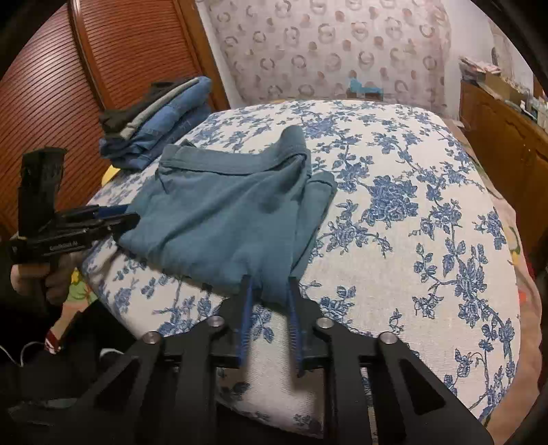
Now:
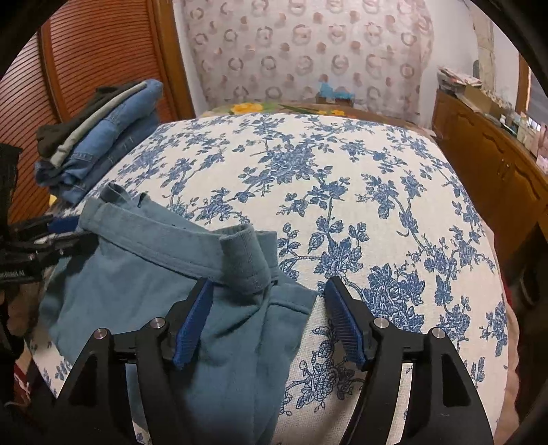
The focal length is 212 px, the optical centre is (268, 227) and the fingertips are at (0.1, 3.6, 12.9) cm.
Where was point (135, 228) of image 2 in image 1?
[211, 157]
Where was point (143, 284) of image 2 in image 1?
[219, 187]
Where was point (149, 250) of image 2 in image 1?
[222, 167]
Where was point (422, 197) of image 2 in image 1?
[418, 145]
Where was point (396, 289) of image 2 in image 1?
[394, 187]
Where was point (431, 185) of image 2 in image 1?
[428, 139]
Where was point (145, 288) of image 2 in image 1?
[220, 188]
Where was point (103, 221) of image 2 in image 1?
[182, 158]
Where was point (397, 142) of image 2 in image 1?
[404, 114]
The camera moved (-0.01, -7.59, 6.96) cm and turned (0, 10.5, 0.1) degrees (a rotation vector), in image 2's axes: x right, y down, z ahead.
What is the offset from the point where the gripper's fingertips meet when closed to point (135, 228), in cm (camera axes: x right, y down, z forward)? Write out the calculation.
In image 1: (211, 157)
Lens distortion: too large to triangulate
Depth by eye ~ 13.1 cm
Right of the camera ~ -9.6 cm
Down from the camera ~ 0.1 cm
From the fingertips = (right, down, depth) - fingertips = (-9.6, 0.1, 13.1) - (0.1, 3.6, 12.9) = (-9.7, -3.5, 0.2) cm
Is that point where the fingertips would close? no
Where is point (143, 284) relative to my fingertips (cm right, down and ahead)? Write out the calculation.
In image 1: (219, 187)
Lens distortion: too large to triangulate
Depth by eye ~ 11.7 cm
Right of the camera ~ -8.2 cm
Down from the camera ~ 3.8 cm
From the fingertips = (right, down, depth) - fingertips = (-8.2, 3.8, 11.7) - (0.1, 3.6, 12.9) = (-8.3, 0.2, -1.2) cm
Is that point where the fingertips would close? no
